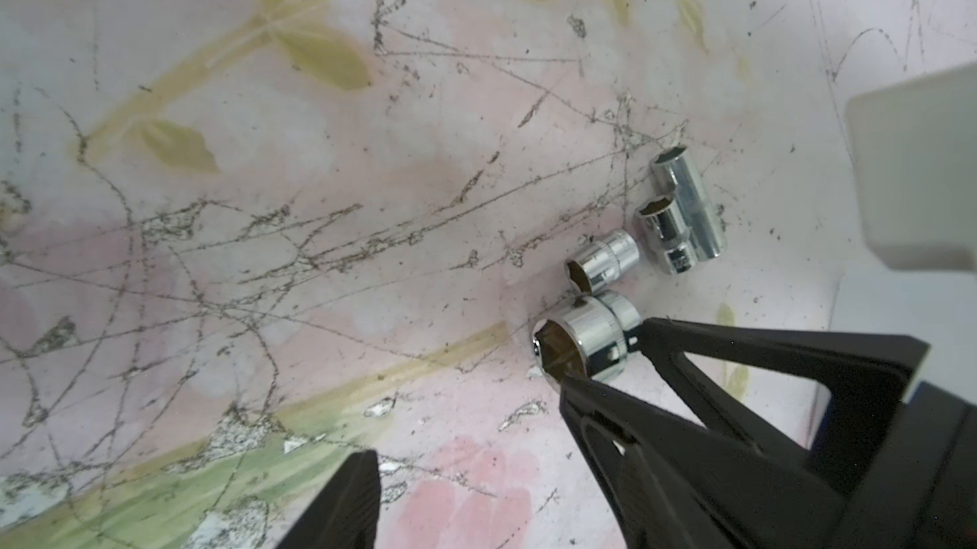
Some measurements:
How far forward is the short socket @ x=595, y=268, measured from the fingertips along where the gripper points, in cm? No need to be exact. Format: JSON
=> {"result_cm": 8}
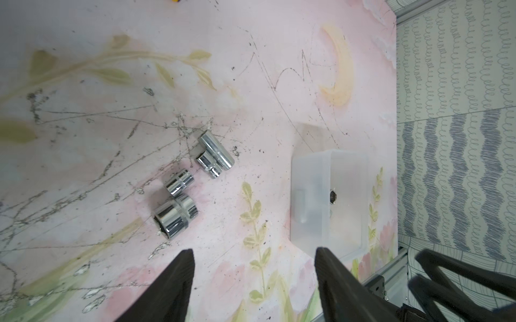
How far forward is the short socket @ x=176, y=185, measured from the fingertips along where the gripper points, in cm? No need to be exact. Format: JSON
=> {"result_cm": 8}
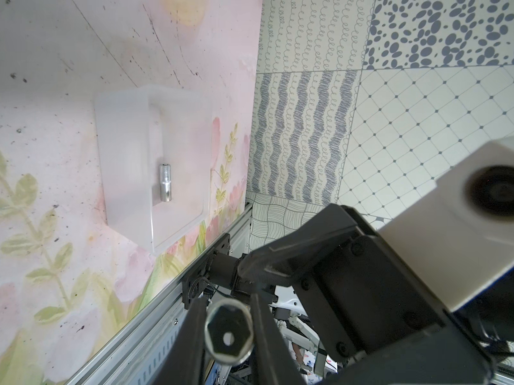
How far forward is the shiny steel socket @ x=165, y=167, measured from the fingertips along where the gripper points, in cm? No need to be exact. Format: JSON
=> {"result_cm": 21}
